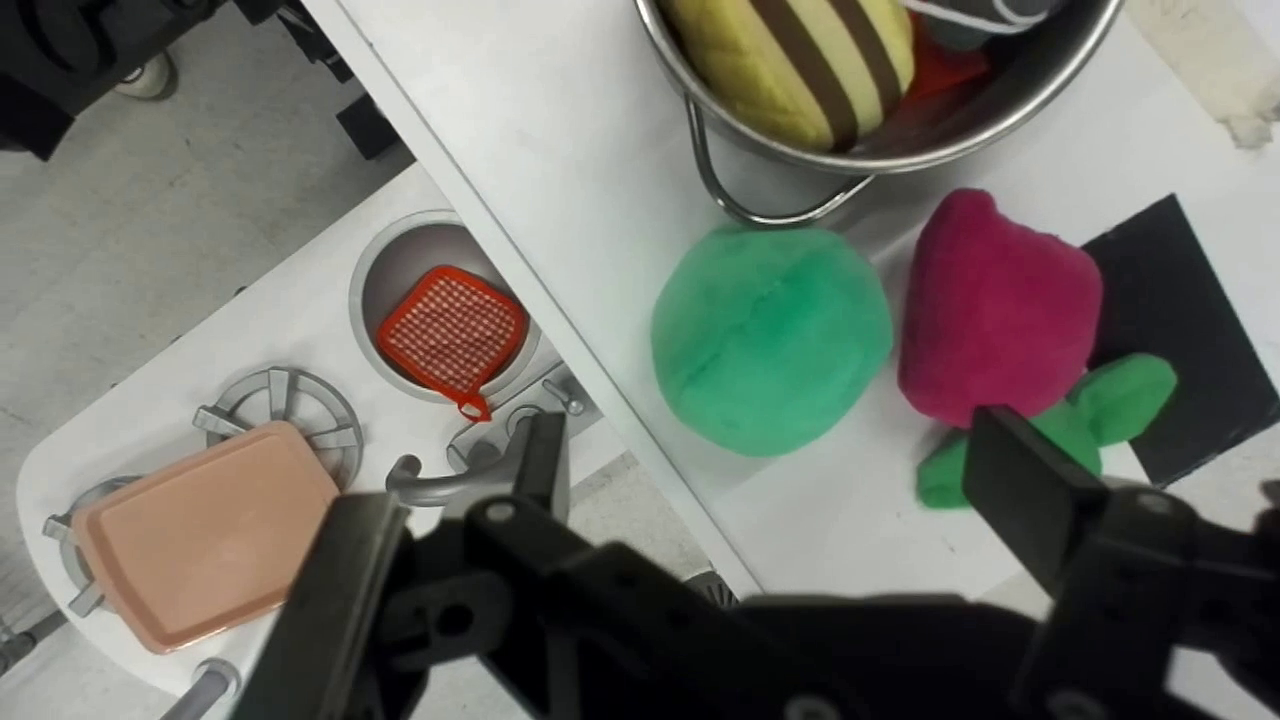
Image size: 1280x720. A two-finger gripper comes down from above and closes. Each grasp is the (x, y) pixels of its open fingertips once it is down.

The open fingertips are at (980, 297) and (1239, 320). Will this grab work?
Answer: No

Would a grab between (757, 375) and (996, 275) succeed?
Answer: No

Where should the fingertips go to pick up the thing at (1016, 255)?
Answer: [[947, 444], [999, 169]]

